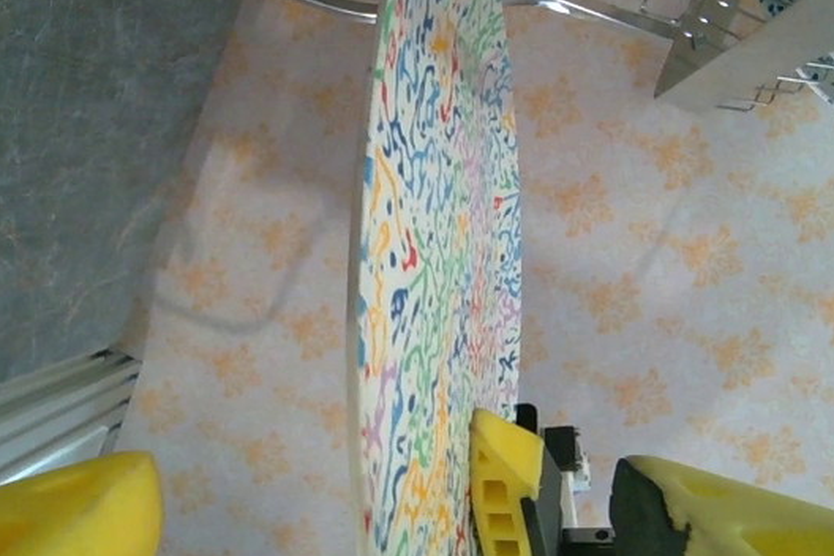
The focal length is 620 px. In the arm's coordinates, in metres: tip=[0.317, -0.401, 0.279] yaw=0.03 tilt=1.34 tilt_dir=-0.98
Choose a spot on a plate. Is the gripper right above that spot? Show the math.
Plate: at (436, 236)
Going straight down, the gripper lands: left of the picture
Gap right in the picture ≈ 0.057 m
Gap up in the picture ≈ -0.084 m
Picture right, in the arm's axes = (cos(yaw), sin(yaw)) = (cos(0.03), sin(0.03)) = (1.000, 0.030)
Picture up, in the arm's axes = (-sin(yaw), cos(yaw)) = (-0.030, 1.000)
Move = gap right × picture right + gap up × picture up = 0.057 × (1.000, 0.030) + (-0.084) × (-0.030, 1.000) = (0.060, -0.082) m
Target = tip + move = (0.317, -0.401) + (0.060, -0.082) = (0.377, -0.483) m
Length of the move = √(0.060² + (-0.082)²) = 0.102 m
Lined up (within 0.02 m)? 0.102 ≥ 0.02, so no
